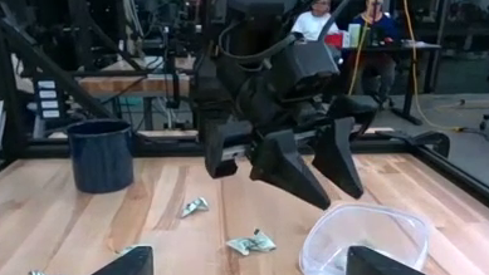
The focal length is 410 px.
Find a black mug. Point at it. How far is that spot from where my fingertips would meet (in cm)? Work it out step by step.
Where the fingertips would meet: at (261, 269), depth ≈ 10.9 cm
Black mug: at (101, 153), depth ≈ 58.1 cm
Ahead = object depth - fingertip depth = 58.1 - 10.9 = 47.2 cm
Right of the fingertips ≈ -18.1 cm
Down from the fingertips ≈ -8.4 cm
Total distance = √(ahead² + right² + down²) = √(47.2² + (-18.1)² + (-8.4)²) = 51.2 cm
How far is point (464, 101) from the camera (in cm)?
449.6
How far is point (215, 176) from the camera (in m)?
0.370
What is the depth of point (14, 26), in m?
0.667
